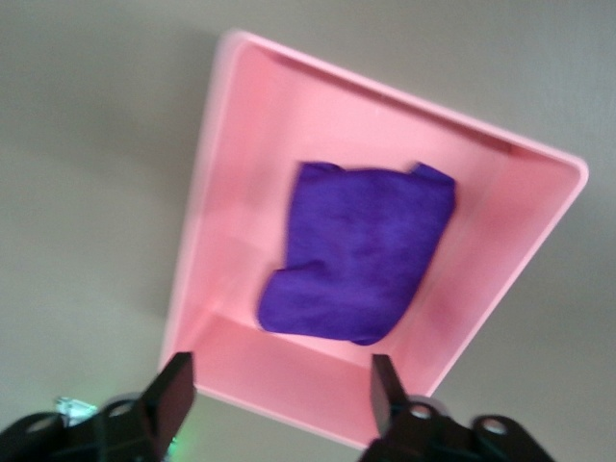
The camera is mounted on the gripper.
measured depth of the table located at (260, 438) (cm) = 55.1
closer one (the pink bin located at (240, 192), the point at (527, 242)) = point at (527, 242)
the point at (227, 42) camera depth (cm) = 32.0
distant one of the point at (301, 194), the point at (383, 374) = point at (301, 194)
